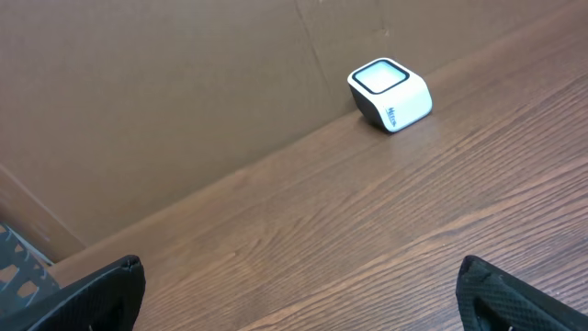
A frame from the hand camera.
In tool terms, how much left/right and up/down until the tool tip points at the grey slotted plastic basket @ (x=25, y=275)?
[1] 0.259 m right / 0.147 m up
[2] 0.259 m left / 0.147 m up
[3] 0.259 m right / 0.147 m down
[4] 0.259 m left / 0.147 m down
Answer:
4
After going 0.09 m forward, am I still short of the grey slotted plastic basket?
[1] No
[2] Yes
Answer:
2
